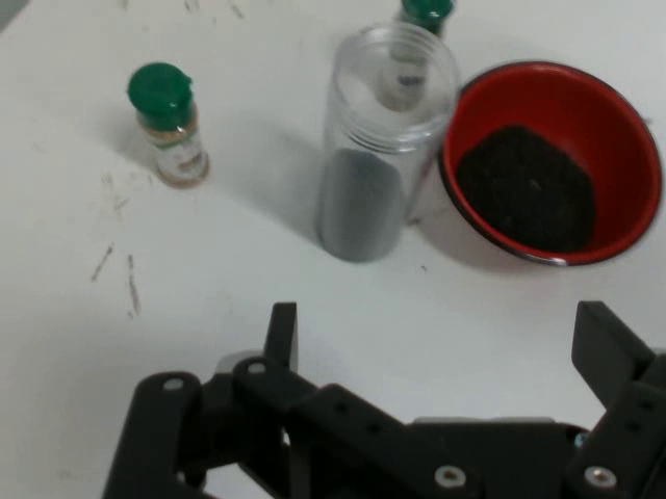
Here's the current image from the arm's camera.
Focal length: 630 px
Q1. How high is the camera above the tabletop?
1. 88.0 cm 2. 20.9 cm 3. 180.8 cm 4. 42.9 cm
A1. 4.

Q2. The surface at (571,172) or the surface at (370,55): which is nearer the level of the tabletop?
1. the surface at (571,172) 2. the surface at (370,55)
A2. 1.

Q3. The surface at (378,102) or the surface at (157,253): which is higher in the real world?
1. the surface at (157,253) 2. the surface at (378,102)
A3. 2.

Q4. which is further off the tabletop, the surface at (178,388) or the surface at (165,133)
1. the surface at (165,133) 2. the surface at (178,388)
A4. 2.

